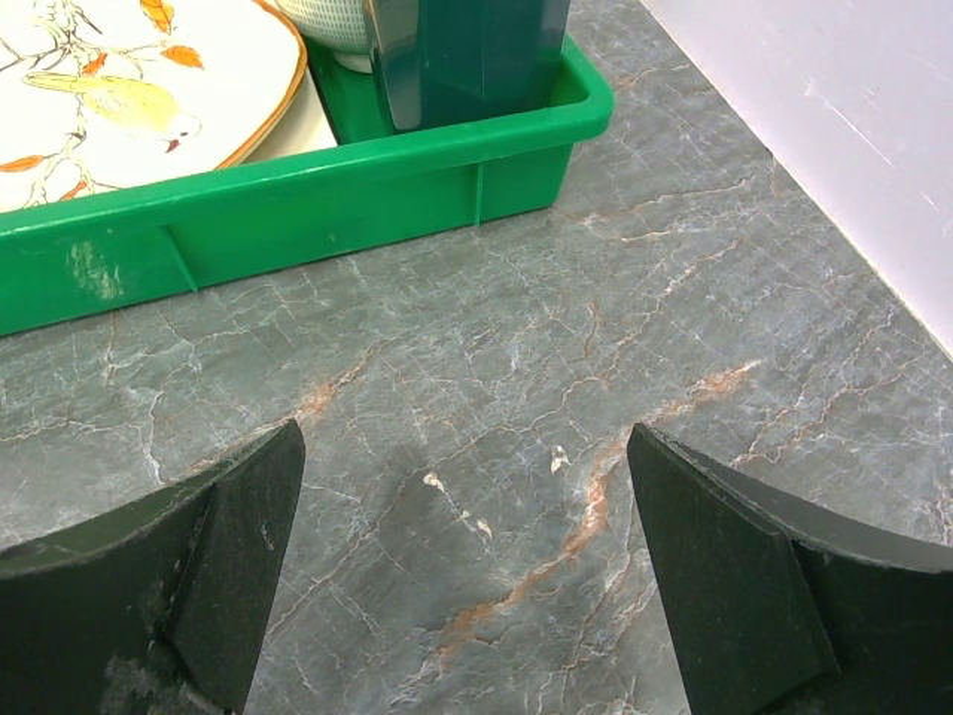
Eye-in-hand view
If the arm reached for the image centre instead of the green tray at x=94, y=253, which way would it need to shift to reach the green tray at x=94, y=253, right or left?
Left.
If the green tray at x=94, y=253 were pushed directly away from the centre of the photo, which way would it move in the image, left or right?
Left.
